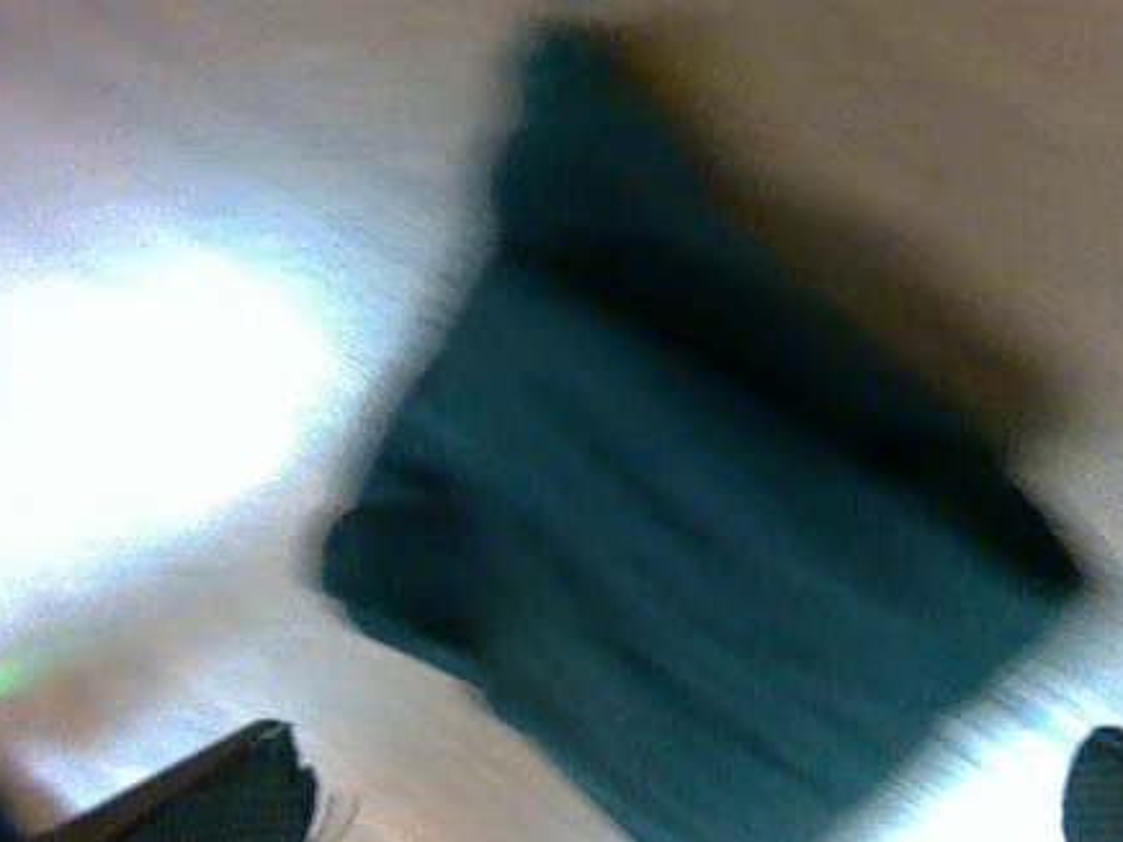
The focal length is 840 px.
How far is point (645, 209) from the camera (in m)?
0.22
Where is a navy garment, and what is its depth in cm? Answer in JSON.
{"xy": [688, 531], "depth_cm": 18.7}
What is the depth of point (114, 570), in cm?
31.8
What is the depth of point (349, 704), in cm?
29.5
